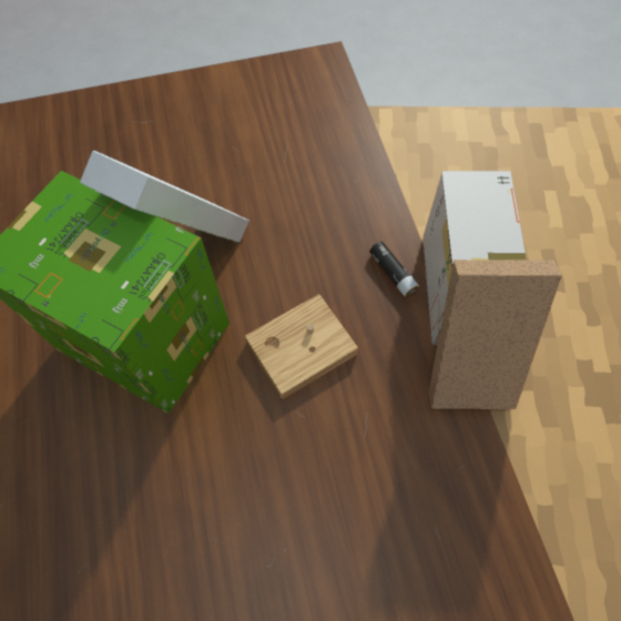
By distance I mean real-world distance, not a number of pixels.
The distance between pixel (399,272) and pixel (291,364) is 12 cm.
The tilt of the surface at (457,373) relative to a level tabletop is 66°.
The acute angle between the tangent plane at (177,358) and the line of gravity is 0°.
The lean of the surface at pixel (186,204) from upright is 0°.
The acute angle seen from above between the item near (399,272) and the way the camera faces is 30°.
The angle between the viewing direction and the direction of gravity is 26°.
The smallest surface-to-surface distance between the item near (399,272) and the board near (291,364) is 6 cm.
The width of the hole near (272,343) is 1 cm.
